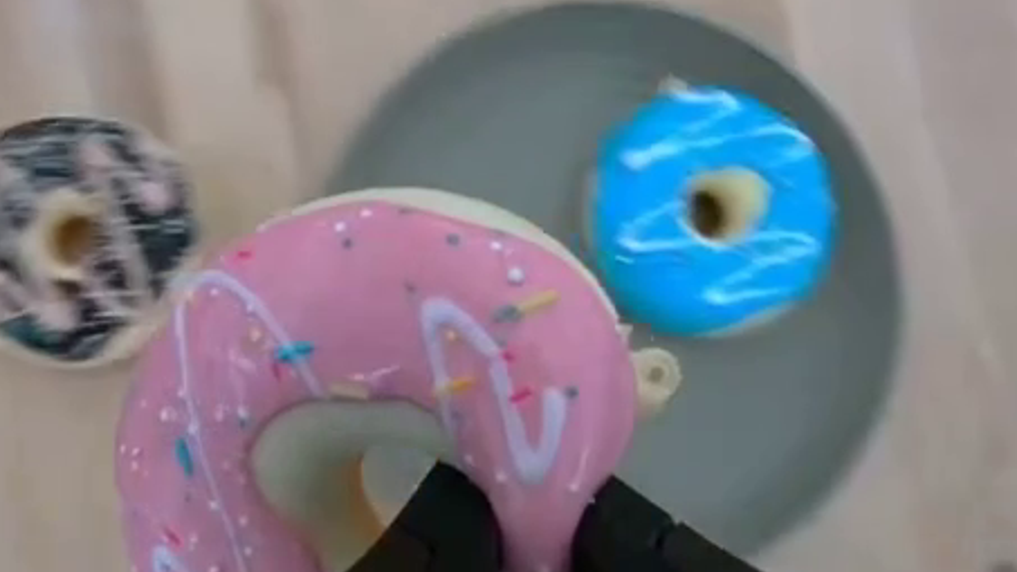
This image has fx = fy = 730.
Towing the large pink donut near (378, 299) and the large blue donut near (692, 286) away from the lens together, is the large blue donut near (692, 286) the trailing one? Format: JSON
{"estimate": "no"}
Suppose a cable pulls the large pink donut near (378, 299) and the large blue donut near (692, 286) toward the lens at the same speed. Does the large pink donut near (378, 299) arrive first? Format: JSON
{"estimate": "yes"}
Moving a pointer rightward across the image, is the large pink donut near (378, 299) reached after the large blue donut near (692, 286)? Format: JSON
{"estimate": "no"}
